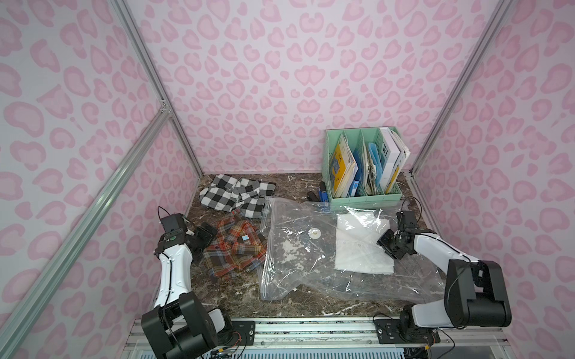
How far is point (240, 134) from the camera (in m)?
1.088
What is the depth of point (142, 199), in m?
0.838
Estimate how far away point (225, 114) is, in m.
1.011
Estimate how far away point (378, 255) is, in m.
0.913
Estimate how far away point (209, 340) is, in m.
0.420
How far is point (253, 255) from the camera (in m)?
0.902
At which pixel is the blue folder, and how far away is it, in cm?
(375, 157), 94.6 cm
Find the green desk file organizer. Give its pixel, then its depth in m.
(358, 165), 0.903 m
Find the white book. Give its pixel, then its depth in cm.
(390, 169), 101.1 cm
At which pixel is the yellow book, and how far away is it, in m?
(343, 167), 0.956 m
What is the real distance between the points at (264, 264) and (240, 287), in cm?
16.1
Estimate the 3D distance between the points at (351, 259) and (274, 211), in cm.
36.3
